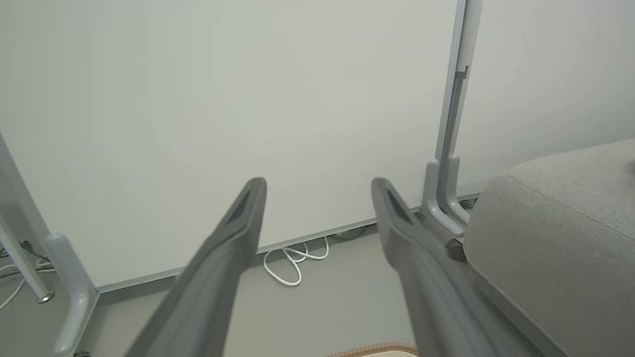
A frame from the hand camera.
### Of the spot at pixel (153, 224) and the spot at pixel (621, 72), which is a longer way from the camera?
spot at pixel (621, 72)

### From the camera, how far is the partition at (318, 184) in inches?
28.7

### Give the depth of the spot at pixel (281, 180) relative to the camera. Measure in inches.
27.1

### Depth reading at the spot at pixel (39, 105) in inches?
18.8

### Quick one: depth of the spot at pixel (147, 212) in inches?
24.6

### How far from the camera would you say the spot at pixel (173, 45) is in inches?
19.7

